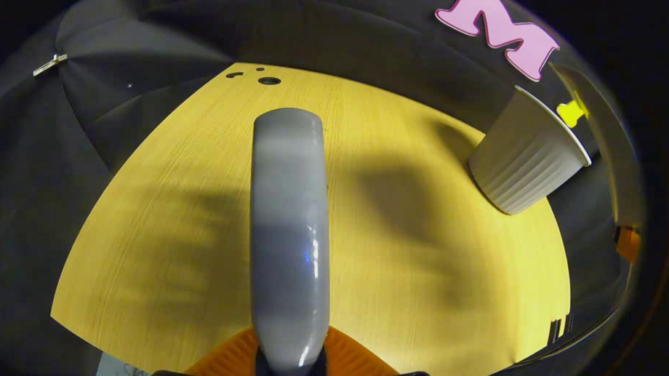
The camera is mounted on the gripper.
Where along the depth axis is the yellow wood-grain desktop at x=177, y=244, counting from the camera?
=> 0.191 m.
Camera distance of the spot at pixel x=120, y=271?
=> 0.147 m.
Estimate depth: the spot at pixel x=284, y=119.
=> 0.128 m.
